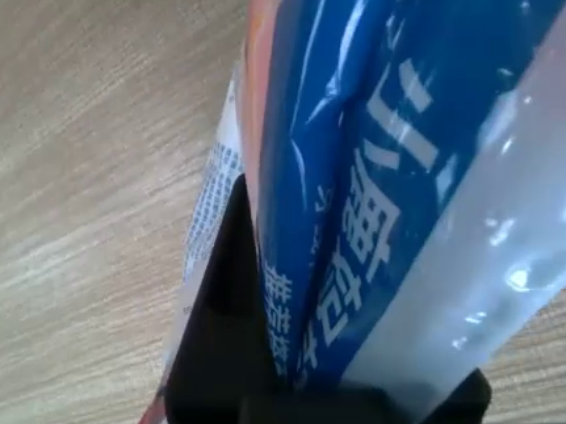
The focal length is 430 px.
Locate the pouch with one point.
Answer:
[361,172]

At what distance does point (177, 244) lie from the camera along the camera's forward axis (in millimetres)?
201

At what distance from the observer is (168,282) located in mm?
205

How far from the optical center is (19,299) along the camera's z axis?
0.782 feet

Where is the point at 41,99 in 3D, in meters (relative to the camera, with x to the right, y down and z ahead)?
(-0.128, -0.060, 0.219)

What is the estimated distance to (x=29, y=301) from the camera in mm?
236

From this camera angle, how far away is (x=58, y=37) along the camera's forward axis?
8.32 inches

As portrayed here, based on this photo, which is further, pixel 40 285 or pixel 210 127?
pixel 40 285

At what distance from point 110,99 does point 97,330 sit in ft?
0.395

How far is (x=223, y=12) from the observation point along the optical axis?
182 millimetres

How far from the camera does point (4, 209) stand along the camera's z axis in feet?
0.770

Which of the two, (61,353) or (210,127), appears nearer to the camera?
(210,127)

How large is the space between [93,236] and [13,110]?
0.280ft

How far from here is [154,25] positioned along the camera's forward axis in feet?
0.634

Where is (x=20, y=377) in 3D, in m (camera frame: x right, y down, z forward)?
(-0.156, 0.098, 0.244)

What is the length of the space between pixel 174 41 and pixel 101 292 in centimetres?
13.1

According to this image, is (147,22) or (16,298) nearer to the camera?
(147,22)

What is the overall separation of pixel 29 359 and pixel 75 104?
0.491 ft
